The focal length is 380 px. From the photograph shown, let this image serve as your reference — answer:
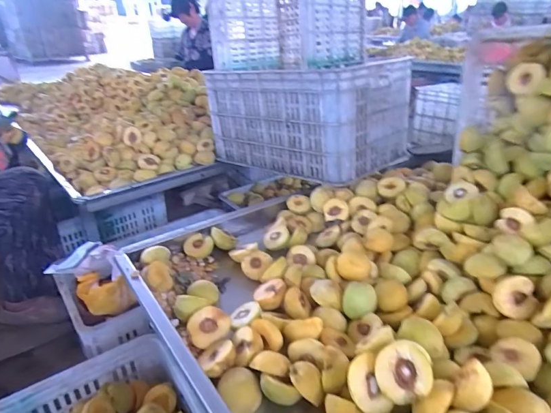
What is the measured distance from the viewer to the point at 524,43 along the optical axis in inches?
29.44

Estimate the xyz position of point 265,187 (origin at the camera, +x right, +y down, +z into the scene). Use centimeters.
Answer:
(-3.7, -7.5, 147.9)

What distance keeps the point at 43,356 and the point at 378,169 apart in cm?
107.0

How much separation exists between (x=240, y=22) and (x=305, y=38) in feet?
1.129

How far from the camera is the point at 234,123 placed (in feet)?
3.691

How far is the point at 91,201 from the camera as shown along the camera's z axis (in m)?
1.077

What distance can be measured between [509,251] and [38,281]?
1.249 meters

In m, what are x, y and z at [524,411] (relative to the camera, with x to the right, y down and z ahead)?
(0.280, 0.230, 0.421)

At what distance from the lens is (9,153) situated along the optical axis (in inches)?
51.15

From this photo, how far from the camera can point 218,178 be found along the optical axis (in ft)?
5.569

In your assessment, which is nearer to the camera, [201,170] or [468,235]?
[468,235]

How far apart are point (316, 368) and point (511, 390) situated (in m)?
0.232

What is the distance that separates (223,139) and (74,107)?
1299 millimetres

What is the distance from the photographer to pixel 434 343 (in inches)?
20.29

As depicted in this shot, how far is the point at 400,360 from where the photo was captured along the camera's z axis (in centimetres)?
43.0

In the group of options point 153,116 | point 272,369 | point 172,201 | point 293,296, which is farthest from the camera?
point 172,201

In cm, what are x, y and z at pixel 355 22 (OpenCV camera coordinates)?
(20.9, -47.8, 99.2)

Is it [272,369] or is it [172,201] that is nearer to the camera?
[272,369]

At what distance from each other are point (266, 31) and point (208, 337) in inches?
40.43

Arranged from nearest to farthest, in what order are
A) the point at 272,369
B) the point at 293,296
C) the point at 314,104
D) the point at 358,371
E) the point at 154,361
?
1. the point at 358,371
2. the point at 272,369
3. the point at 293,296
4. the point at 154,361
5. the point at 314,104

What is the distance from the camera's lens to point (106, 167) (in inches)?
48.02

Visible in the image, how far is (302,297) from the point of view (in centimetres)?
64.1

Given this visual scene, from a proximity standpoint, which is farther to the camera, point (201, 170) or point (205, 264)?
point (201, 170)
